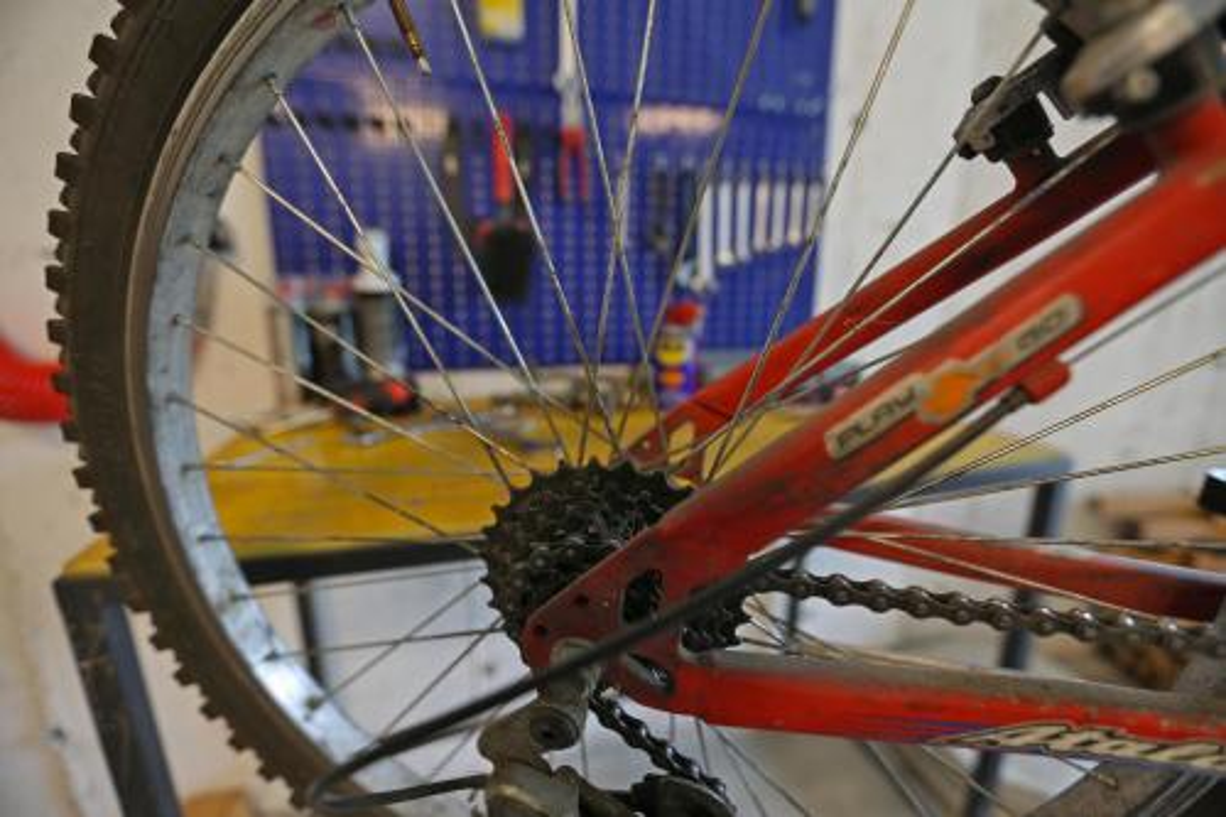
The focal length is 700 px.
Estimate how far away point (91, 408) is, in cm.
43.6
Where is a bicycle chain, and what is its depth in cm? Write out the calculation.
Pixel: (651, 744)
Edges: (589, 700), (727, 796)
Apparent span = sqrt((727 - 589)^2 + (796 - 700)^2) = 168 px
True span ≈ 9.6 cm
Depth = focal length * true span / apparent span = 700 * 9.6 / 168 = 40.0 cm
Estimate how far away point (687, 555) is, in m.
0.350
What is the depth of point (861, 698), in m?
0.359
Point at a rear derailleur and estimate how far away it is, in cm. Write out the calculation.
Pixel: (567, 783)
Edges: (481, 732), (731, 815)
Apparent span = sqrt((731 - 481)^2 + (815 - 732)^2) = 263 px
True span ≈ 13.3 cm
Depth = focal length * true span / apparent span = 700 * 13.3 / 263 = 35.4 cm
